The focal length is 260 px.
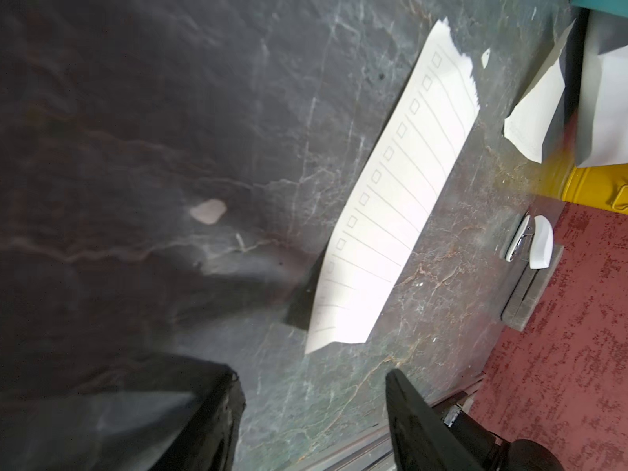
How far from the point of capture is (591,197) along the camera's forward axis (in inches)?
17.85

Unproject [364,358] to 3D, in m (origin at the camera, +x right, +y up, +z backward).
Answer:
(0.031, -0.072, -0.165)

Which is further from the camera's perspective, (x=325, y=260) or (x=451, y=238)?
(x=451, y=238)

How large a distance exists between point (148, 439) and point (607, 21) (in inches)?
14.50

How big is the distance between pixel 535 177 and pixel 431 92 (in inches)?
10.88

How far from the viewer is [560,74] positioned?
0.23 meters

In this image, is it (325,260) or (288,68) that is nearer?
(288,68)

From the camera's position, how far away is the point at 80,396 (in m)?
0.07

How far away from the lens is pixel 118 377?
0.07m

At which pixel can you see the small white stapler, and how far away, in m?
[542,244], 0.316 m

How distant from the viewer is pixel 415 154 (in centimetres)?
12.5

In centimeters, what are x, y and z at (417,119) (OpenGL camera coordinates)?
(4.6, 4.8, -11.7)

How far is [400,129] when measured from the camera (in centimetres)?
11.1

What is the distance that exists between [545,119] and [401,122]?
0.24 meters

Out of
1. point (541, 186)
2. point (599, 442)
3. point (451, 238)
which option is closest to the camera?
point (451, 238)

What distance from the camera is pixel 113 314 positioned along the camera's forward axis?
0.208 ft

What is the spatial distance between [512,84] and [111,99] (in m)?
0.22

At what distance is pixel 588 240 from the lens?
1.933 ft

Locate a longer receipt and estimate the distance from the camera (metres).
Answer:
[395, 204], 0.128 metres
